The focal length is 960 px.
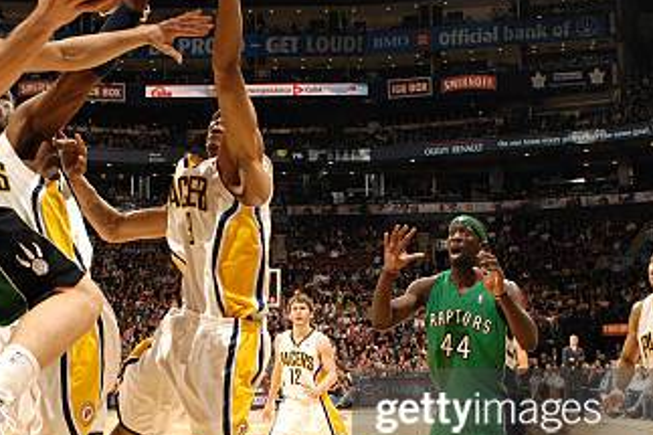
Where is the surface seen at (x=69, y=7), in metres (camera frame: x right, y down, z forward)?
(-0.79, -0.65, 2.98)

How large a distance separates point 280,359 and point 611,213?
1226 inches

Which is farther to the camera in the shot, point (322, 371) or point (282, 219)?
point (282, 219)

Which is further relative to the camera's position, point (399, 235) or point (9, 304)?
point (399, 235)

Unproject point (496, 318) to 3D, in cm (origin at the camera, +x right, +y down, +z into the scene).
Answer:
(95, 57, 547)

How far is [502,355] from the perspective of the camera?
5508 mm

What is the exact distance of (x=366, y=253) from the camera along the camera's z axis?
37.6m

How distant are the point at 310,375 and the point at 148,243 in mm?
28230

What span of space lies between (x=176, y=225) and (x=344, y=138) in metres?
35.6

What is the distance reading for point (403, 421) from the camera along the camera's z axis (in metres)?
18.4

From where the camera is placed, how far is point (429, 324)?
5.62 m

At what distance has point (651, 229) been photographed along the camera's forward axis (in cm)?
3714

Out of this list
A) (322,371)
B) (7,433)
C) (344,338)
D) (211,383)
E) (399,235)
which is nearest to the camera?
(7,433)

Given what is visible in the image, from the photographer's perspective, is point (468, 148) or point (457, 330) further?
point (468, 148)

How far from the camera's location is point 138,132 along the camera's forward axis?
38954 millimetres

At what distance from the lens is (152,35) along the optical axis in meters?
3.49

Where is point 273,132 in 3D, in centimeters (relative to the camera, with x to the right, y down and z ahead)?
(-220, -351, 4036)

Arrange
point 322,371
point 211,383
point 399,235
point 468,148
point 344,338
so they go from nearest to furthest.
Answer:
1. point 211,383
2. point 399,235
3. point 322,371
4. point 344,338
5. point 468,148

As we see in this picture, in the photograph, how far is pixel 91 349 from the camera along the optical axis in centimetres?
434

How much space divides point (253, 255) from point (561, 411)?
11.9 metres

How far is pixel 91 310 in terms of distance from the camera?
9.92ft

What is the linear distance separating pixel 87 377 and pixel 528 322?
7.72 feet

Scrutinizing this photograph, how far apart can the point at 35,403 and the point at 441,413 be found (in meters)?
2.26
